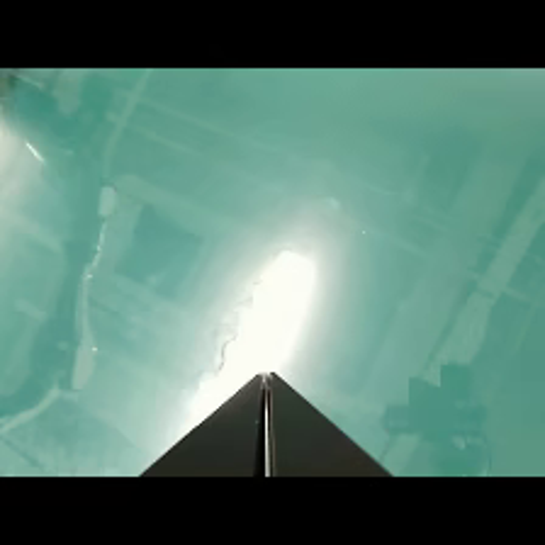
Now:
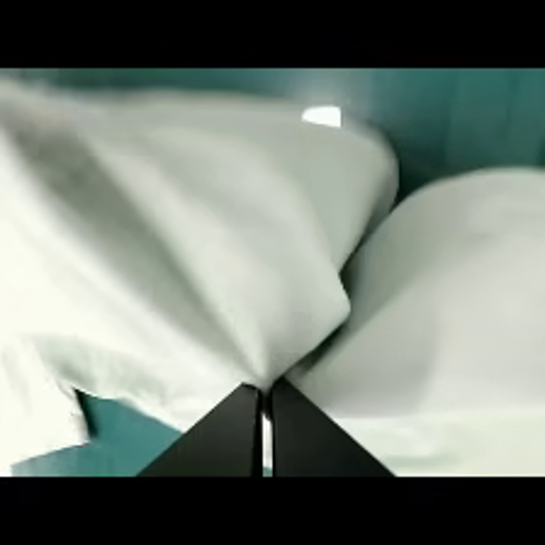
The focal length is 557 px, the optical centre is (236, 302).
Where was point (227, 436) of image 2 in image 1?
on the gripper
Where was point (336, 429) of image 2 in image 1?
on the gripper
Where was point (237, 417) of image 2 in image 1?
on the gripper
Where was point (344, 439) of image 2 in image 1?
on the gripper
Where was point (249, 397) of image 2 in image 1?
on the gripper
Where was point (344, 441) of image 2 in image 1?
on the gripper
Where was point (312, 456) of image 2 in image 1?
on the gripper
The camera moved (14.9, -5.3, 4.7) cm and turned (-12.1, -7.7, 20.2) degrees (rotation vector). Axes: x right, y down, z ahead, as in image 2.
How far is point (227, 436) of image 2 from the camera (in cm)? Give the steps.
In image 1: it moves with the camera, so can't triangulate
Depth by eye: about 12.2 cm
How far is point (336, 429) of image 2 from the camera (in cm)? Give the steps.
In image 1: it moves with the camera, so can't triangulate
Depth by eye: about 12.4 cm
